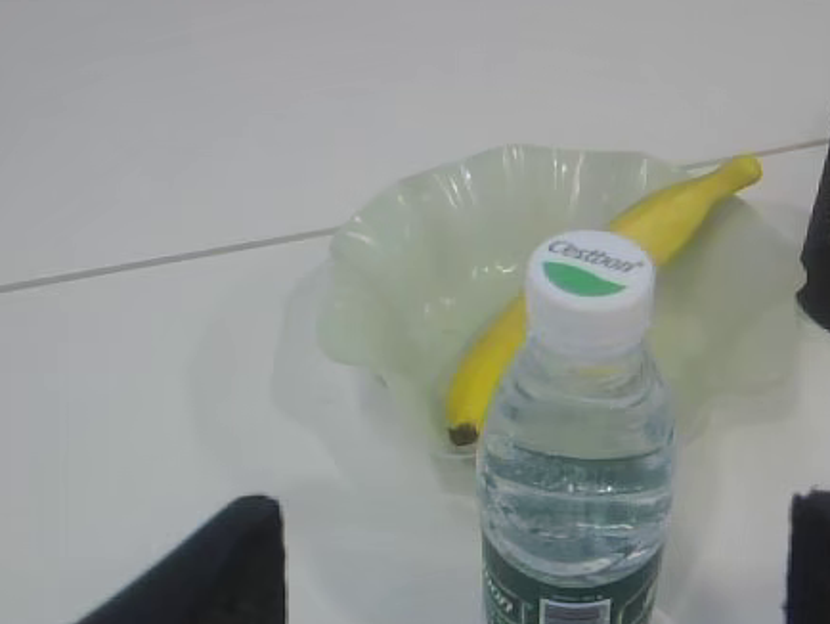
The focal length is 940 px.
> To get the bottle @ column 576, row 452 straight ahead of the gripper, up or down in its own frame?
It's down in the gripper's frame.
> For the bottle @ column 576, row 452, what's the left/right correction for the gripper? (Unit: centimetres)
I'd say 1.2 centimetres to the right.
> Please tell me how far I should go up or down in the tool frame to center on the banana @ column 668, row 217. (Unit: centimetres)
You'd move 4.7 centimetres down.
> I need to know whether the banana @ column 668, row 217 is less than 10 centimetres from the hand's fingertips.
no
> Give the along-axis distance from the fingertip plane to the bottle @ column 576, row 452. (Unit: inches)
About 4.7 inches along the axis.
